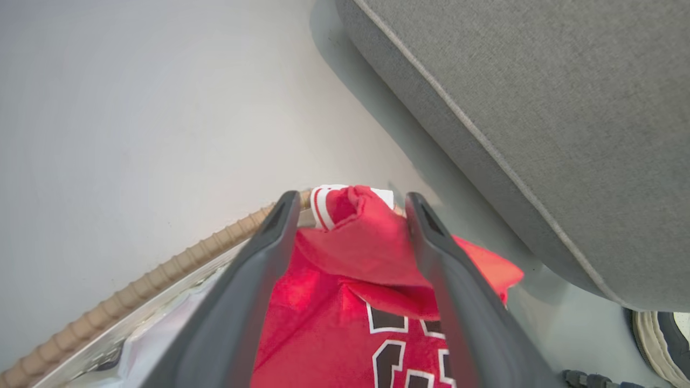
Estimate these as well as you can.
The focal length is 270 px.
- Please tell me whether point (611, 284) or point (599, 173) is farther from the camera.
- point (611, 284)
- Need depth of point (449, 161) from the camera.
- ~400 millimeters
- Point (491, 97) or point (350, 172), farther from camera?
- point (350, 172)
